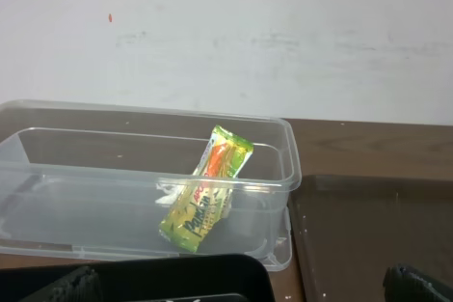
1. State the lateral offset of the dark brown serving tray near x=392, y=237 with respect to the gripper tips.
The left-right offset of the dark brown serving tray near x=392, y=237 with respect to the end effector is 16.9 cm to the right.
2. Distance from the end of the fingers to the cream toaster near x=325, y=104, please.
I don't see the cream toaster anywhere in the frame.
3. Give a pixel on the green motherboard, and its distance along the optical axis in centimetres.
I don't see any green motherboard in this image.
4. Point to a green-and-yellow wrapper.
x=208, y=190
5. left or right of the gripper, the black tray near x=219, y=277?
Measured against the claw, the black tray near x=219, y=277 lies left.
